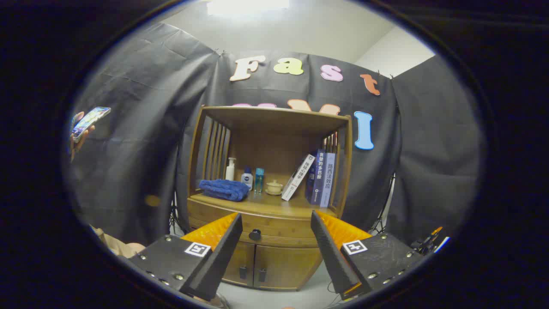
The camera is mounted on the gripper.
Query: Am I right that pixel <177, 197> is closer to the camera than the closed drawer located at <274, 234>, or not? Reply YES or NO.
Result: NO
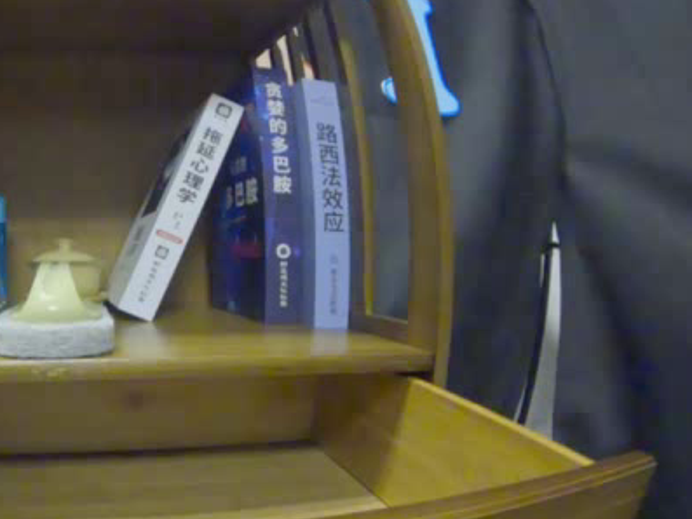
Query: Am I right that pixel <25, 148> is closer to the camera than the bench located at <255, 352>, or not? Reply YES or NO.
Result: NO
